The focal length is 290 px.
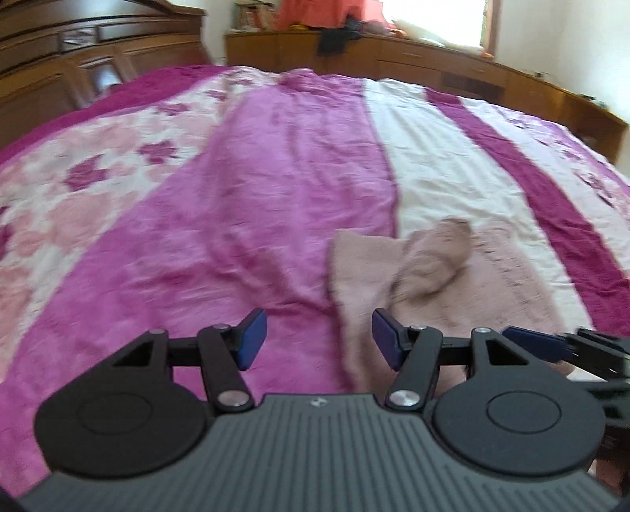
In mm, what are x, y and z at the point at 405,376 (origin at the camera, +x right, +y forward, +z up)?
(22, 68, -35)

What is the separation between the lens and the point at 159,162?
1.527ft

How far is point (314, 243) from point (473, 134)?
670 mm

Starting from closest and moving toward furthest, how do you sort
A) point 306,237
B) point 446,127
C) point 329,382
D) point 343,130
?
point 329,382
point 306,237
point 343,130
point 446,127

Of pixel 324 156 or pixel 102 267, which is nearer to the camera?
pixel 102 267

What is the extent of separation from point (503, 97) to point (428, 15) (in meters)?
1.008

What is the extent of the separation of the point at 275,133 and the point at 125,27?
943 mm

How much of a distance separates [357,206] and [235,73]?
99.6cm

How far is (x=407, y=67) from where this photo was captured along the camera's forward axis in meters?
1.864

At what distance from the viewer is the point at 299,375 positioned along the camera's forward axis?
0.222m

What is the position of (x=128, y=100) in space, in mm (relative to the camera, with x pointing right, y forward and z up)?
(-491, 569, 365)

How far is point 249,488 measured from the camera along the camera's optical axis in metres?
0.035

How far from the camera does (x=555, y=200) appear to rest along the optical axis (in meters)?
0.480

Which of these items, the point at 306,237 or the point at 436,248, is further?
the point at 306,237

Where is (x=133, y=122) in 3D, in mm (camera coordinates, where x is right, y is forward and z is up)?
(-413, 514, 266)

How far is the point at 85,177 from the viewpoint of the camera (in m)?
0.358

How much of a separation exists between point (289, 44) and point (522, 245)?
7.031 feet

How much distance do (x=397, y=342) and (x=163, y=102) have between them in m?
0.842

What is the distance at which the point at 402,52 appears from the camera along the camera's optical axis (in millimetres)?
1801

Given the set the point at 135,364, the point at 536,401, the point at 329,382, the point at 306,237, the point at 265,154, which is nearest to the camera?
the point at 536,401

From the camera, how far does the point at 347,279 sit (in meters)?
0.294

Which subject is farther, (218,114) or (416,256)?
(218,114)

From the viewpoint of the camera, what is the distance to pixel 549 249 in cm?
37.1
